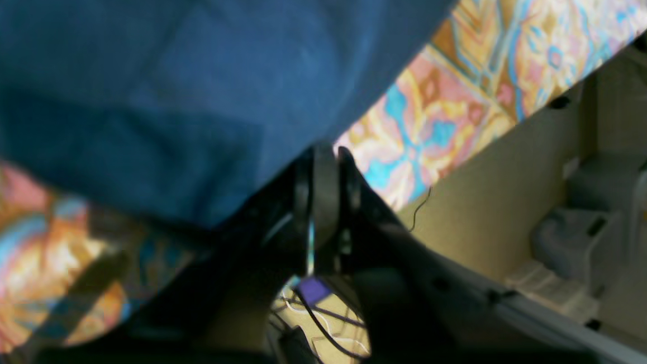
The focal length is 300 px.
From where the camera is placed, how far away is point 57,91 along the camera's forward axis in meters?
0.078

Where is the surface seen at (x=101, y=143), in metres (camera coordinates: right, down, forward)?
(-0.061, -0.010, 0.083)

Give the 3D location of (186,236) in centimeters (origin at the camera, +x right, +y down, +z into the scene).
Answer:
(-4.4, 1.8, 9.7)

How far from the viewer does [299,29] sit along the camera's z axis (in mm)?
105

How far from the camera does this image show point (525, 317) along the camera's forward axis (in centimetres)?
16.2

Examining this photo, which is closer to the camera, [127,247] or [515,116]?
[127,247]

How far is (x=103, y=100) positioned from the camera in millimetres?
82

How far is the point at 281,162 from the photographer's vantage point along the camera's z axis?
0.105 metres

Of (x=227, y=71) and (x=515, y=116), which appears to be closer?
(x=227, y=71)

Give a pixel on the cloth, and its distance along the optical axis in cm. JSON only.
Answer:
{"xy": [435, 109], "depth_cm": 13.8}

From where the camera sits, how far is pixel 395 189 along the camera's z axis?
13.3cm

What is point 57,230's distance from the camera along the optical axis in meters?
0.081

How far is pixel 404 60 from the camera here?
0.416ft

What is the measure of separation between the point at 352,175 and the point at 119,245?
0.072 metres

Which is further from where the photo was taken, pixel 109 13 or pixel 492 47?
pixel 492 47

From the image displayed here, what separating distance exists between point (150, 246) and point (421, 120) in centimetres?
11.5

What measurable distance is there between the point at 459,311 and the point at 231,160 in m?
0.076

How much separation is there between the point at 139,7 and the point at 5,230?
2.66 inches
